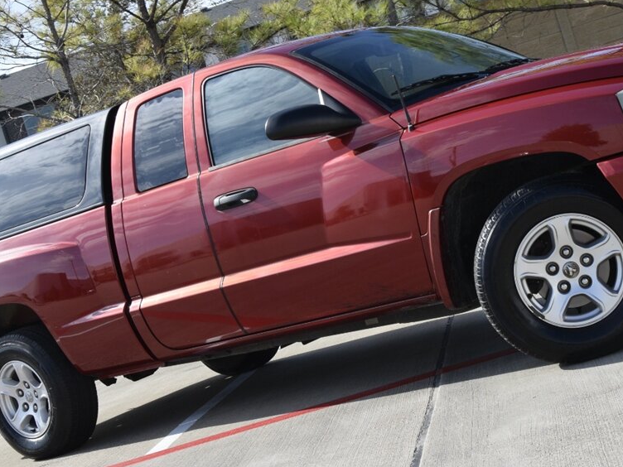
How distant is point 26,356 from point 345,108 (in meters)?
2.67

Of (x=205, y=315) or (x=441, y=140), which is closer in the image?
(x=441, y=140)

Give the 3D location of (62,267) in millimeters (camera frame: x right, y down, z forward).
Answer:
(-1443, 198, 6034)

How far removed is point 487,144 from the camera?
14.7ft

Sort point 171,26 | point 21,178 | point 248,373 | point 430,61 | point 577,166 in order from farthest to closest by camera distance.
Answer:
point 171,26
point 248,373
point 21,178
point 430,61
point 577,166

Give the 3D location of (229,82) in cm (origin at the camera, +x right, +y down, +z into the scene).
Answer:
(-45, -82, 558)

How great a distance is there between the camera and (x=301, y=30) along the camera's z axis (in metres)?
17.8

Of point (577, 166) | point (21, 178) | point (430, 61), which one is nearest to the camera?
point (577, 166)

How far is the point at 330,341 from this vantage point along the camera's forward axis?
8453mm

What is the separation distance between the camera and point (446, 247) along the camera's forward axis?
4.74 m

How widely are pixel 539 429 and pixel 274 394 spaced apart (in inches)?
112

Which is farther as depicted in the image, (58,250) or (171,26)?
(171,26)

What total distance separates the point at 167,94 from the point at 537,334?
2606mm

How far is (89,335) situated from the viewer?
6047mm

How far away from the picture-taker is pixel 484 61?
5.50 metres

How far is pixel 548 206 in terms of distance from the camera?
4382 millimetres

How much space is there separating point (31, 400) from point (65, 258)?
1.06m

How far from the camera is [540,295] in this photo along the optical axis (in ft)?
14.8

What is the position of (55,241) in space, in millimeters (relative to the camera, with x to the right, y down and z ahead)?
(-1501, 44, 6091)

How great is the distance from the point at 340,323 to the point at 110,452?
185 cm

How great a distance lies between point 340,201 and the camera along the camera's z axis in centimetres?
494

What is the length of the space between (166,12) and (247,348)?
1466cm

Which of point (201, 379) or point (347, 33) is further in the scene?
point (201, 379)
